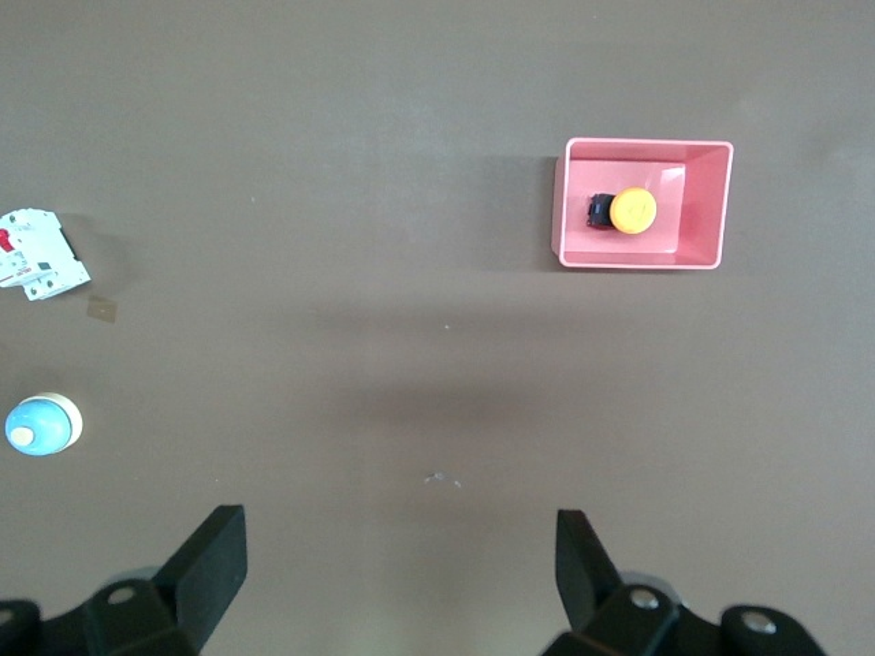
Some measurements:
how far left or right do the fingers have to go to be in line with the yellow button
Right by 17.5 centimetres.
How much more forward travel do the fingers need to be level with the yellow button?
About 29.4 centimetres.
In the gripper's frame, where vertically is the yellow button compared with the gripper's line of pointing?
Up by 12.9 centimetres.
